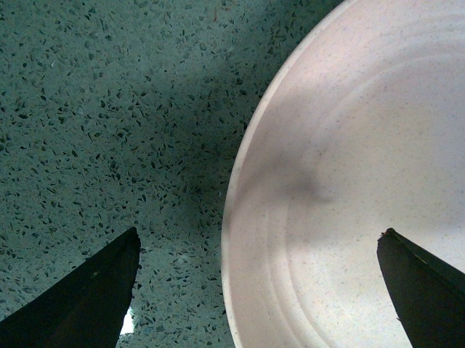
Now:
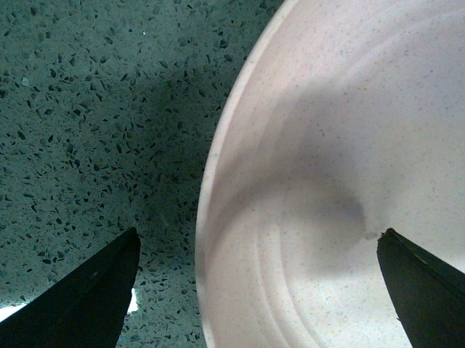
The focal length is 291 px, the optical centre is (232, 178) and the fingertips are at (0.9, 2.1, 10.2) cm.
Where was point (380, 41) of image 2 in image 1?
[364, 80]
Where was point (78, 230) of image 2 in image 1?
[116, 233]
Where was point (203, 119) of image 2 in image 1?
[222, 141]
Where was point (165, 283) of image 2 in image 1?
[187, 279]
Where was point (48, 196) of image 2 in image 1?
[93, 203]
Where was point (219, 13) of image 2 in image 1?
[236, 57]
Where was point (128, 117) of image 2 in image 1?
[162, 139]
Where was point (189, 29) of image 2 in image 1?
[212, 70]
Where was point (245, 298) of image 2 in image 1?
[257, 291]
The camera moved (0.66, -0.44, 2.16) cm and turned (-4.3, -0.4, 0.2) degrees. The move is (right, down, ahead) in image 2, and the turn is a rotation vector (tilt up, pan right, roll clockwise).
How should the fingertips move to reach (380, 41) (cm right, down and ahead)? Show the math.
Same point in image 1: (364, 80)
Lens distortion: small
With the camera's turn undone = (364, 80) rotated by (4.3, 0.4, -0.2) degrees = (370, 54)
Shift in y = 54 - 41 = 13 px
Pixels from centre = 54 - 178 = -124 px
Depth = (focal length * move down - pixels from centre * move ahead) / shift = (291 * (-0.44) - (-124) * 2.16) / 13 = (-128.04 - (-267.84)) / 13 = 139.8 / 13 = 10.8 cm
Right of the camera = (x - centre x) * depth / focal length = (380 - 232) * 10.8 / 291 = 5.5 cm
Down from the camera = (y - centre y) * depth / focal length = (41 - 178) * 10.8 / 291 = -5.1 cm
From the fingertips = (right, down, depth) - fingertips = (5.5, -5.1, 10.8) - (0.9, 2.1, 10.2) = (4.6, -7.2, 0.6) cm
If I closed now, would that point be between the fingertips? no
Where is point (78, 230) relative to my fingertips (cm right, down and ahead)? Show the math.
Same point in image 1: (116, 233)
Lens distortion: small
With the camera's turn undone = (116, 233) rotated by (4.3, 0.4, -0.2) degrees = (120, 211)
Shift in x = 120 - 78 = 42 px
Pixels from centre = 120 - 232 = -112 px
Depth = (focal length * move right - pixels from centre * move ahead) / shift = (291 * 0.66 - (-112) * 2.16) / 42 = (192.06 - (-241.92)) / 42 = 433.98 / 42 = 10.3 cm
Right of the camera = (x - centre x) * depth / focal length = (78 - 232) * 10.3 / 291 = -5.5 cm
Down from the camera = (y - centre y) * depth / focal length = (230 - 178) * 10.3 / 291 = 1.8 cm
From the fingertips = (right, down, depth) - fingertips = (-5.5, 1.8, 10.3) - (0.9, 2.1, 10.2) = (-6.4, -0.3, 0.1) cm
If I closed now, would that point be between the fingertips? no
